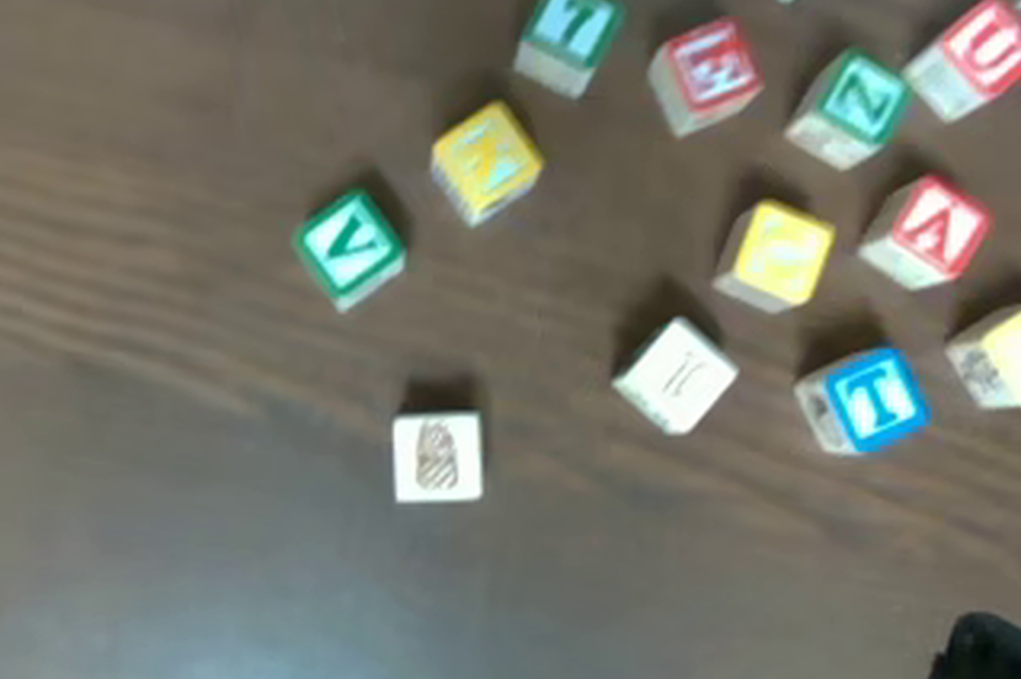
Camera's view: is rightward or leftward the way to push the yellow cube at (x=484, y=155) so it ends up touching the yellow-topped cube at (x=1019, y=357)?
1: leftward
2: rightward
Answer:
2
Suppose the yellow-topped cube at (x=1019, y=357) is dragged straight away from the yellow cube at (x=484, y=155). Which way does it move in the camera's view, right or left?
1: left
2: right
Answer:
2
